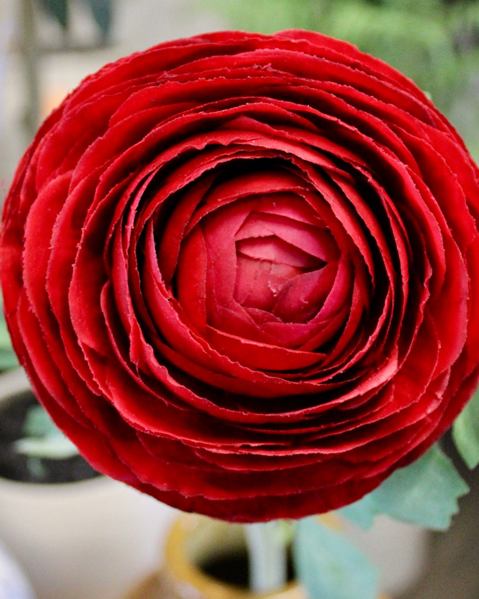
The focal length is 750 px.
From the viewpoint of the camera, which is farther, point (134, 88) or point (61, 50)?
point (61, 50)

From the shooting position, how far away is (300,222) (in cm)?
20

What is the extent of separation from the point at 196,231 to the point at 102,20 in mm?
479

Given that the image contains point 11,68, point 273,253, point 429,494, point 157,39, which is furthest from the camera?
point 157,39

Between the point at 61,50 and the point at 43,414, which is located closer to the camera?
the point at 43,414

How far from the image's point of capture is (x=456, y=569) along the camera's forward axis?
116 cm

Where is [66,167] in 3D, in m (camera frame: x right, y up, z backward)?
(-0.05, 0.04, -0.20)

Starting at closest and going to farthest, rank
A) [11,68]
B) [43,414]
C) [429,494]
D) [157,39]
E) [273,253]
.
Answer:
[273,253] → [429,494] → [43,414] → [11,68] → [157,39]

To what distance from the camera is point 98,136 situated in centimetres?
21

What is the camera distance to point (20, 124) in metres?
0.66

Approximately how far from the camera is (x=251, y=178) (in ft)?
0.66

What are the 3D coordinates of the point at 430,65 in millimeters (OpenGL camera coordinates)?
(270, 332, -1066)

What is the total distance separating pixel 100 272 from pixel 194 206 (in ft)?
0.10

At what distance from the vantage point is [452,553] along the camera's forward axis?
1189mm

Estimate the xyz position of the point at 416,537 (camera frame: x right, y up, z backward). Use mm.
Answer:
(234, -315, -991)

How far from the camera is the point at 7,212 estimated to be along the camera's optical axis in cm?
21

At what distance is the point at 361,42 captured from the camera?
1016 millimetres

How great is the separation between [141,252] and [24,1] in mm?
511

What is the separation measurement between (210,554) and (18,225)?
0.25 metres

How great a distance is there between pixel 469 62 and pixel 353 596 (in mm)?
917

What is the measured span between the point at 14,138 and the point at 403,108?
73 centimetres

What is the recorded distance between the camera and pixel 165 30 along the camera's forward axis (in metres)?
1.51

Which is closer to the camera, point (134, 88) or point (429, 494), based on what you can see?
point (134, 88)
